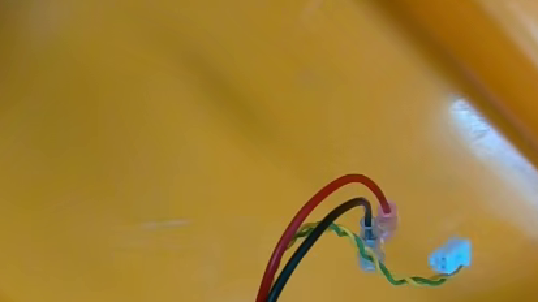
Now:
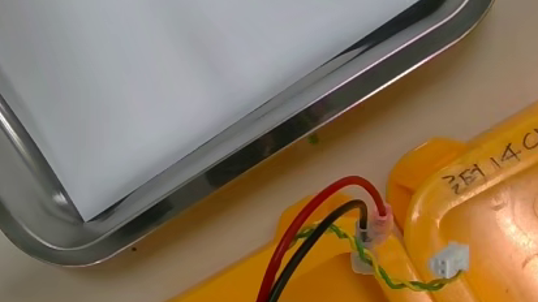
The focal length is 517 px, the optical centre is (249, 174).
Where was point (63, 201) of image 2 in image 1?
out of view
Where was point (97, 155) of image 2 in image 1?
out of view
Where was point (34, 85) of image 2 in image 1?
out of view
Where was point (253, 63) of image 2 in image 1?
out of view
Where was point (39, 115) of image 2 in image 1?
out of view
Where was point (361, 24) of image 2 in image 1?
out of view
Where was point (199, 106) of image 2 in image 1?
out of view
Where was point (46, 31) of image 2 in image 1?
out of view
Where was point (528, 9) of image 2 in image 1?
out of view
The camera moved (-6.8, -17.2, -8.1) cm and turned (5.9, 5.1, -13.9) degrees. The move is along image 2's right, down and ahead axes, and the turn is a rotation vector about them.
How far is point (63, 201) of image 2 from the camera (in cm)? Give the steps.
Same point in image 1: out of view, so can't triangulate
Depth ≈ 26.9 cm
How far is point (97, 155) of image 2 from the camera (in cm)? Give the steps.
Same point in image 1: out of view, so can't triangulate
Depth ≈ 26.1 cm
